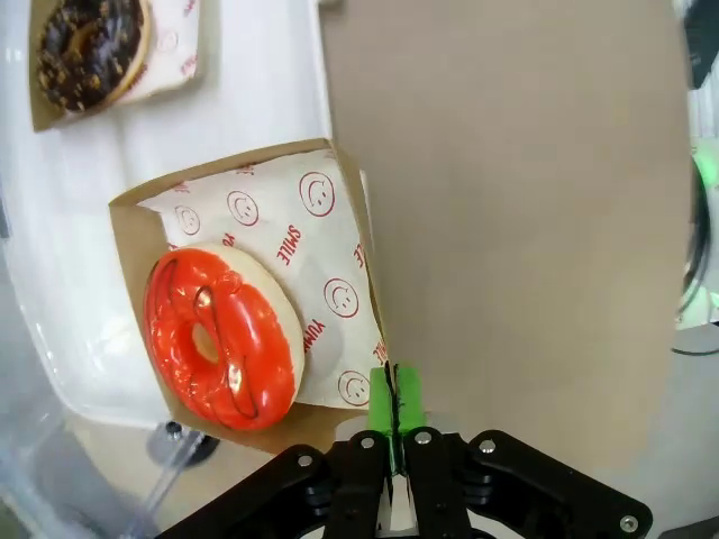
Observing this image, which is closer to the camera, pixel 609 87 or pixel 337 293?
pixel 337 293

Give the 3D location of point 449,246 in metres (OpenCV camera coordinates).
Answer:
(0.058, -0.018, 0.253)

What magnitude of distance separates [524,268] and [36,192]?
0.372m

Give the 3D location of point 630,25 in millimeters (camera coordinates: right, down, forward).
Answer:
(184, -169, 192)

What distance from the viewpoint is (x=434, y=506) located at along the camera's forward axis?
0.074 meters

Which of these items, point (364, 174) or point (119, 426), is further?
point (119, 426)

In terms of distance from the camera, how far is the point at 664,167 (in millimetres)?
223

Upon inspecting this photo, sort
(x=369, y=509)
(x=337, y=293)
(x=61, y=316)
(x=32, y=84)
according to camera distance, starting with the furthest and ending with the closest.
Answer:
(x=61, y=316)
(x=32, y=84)
(x=337, y=293)
(x=369, y=509)

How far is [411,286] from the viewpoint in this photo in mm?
264

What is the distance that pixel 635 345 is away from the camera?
0.887 ft

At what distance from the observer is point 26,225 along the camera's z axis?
0.257 metres

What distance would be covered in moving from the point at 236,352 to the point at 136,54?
191 millimetres

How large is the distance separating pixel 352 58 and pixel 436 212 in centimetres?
10.7

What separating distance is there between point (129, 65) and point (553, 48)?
0.261 m

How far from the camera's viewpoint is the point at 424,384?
0.289 meters

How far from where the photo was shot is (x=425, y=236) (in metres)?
0.252

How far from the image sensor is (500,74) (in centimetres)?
21.5

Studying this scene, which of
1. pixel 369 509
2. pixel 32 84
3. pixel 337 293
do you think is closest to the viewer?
pixel 369 509

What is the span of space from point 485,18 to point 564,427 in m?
0.315

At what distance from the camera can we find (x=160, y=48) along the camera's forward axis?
207 mm

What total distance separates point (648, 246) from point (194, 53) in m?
0.331

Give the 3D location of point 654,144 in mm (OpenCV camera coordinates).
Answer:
(205, -91, 218)

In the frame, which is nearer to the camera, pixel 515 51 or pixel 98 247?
pixel 515 51
